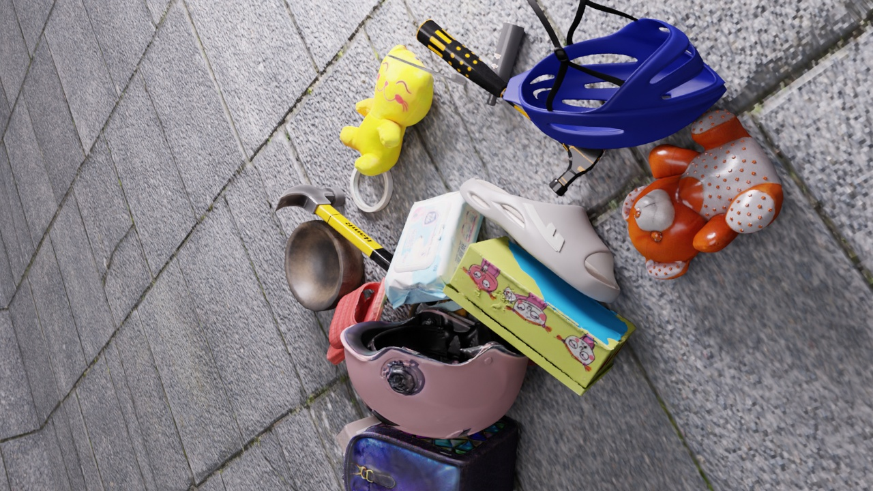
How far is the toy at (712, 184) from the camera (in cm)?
70.0
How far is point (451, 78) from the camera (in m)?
0.87
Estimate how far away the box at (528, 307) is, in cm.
80.4
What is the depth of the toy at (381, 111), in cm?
98.6
